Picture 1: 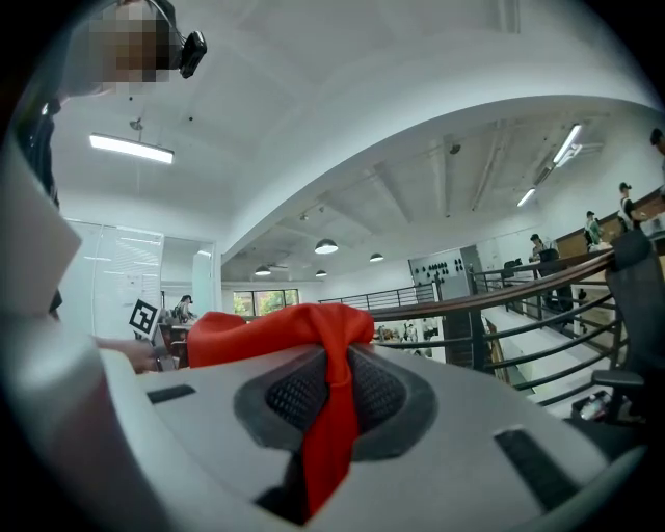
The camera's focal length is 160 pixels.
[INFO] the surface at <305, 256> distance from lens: 7.1 m
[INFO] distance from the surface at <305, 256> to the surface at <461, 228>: 7.1 m
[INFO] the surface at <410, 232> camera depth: 6.8 m
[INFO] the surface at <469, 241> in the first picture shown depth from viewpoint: 5.5 m
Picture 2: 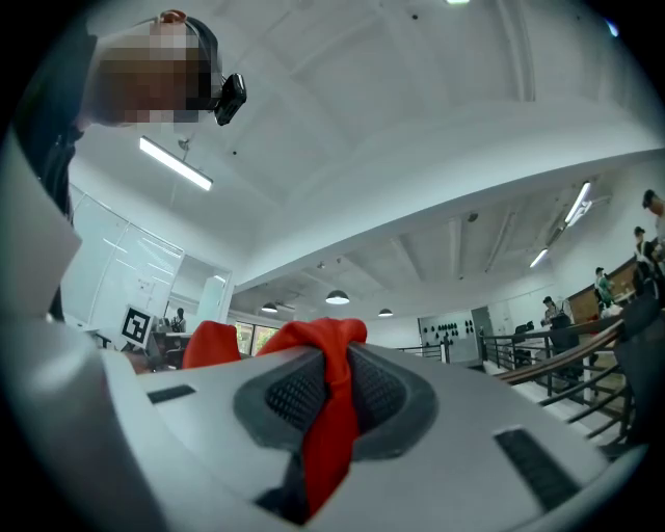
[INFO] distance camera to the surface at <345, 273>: 5.8 m
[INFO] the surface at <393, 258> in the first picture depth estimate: 7.1 m
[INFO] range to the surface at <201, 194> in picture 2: 2.5 m
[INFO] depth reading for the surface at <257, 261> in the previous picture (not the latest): 6.2 m
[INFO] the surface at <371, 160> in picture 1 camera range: 1.2 m
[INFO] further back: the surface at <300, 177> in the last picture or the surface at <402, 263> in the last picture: the surface at <402, 263> in the last picture
